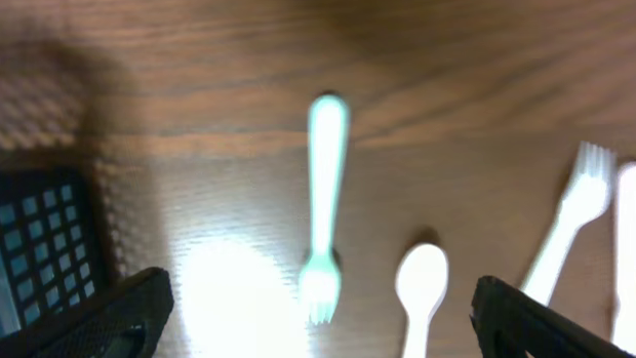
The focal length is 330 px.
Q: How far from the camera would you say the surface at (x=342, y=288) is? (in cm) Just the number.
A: 24.2
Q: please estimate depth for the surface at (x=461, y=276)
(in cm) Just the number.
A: 24.5
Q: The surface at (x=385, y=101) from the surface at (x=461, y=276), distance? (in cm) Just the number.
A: 14.0
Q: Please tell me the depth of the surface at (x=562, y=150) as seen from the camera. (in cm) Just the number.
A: 23.2
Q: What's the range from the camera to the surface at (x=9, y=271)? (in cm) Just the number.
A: 14.6
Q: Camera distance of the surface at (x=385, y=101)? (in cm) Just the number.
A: 22.0
